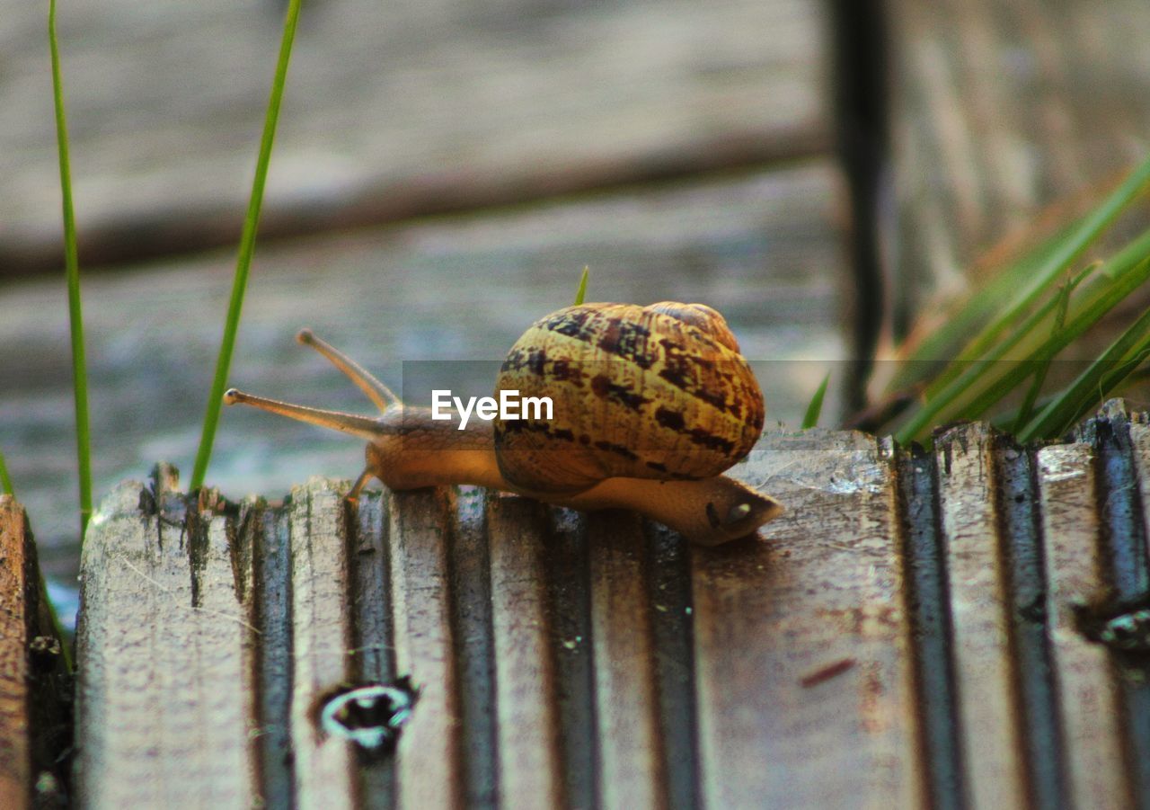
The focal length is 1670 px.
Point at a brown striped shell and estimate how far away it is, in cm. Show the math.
Location: (628, 396)
Endpoints: (497, 419), (756, 382)
Span in pixels = √((756 − 497)² + (419 − 382)²) = 262 px
True span ≈ 2.7 cm
Distance from the camera = focal length × true span / span in pixels = 1670 × 2.7 / 262 = 17.2 cm
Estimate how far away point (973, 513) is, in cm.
15.0
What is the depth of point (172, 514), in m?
0.159
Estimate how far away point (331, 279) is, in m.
0.245
